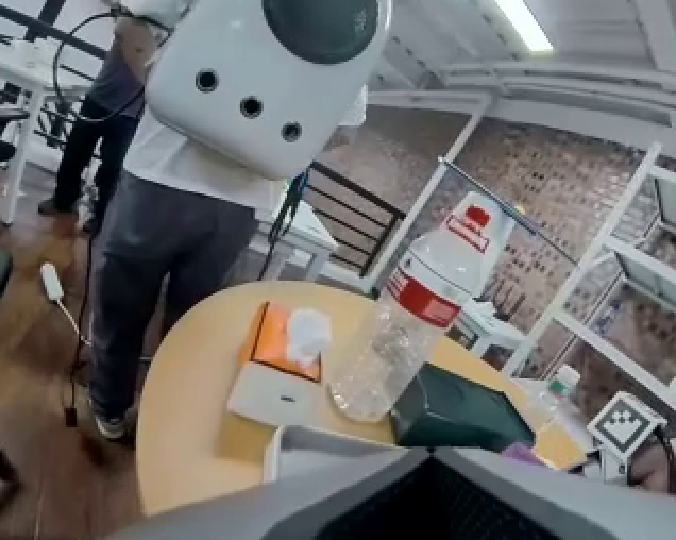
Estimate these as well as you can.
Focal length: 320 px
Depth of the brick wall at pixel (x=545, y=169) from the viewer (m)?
approx. 2.345 meters
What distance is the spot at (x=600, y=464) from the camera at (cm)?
approx. 24.5 centimeters
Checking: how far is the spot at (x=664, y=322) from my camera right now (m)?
approx. 1.196 meters
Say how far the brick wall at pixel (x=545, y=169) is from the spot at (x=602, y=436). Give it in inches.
approx. 109.5 inches
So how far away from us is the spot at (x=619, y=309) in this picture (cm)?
approx. 144.2 centimeters
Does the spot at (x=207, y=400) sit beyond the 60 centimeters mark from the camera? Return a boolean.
false
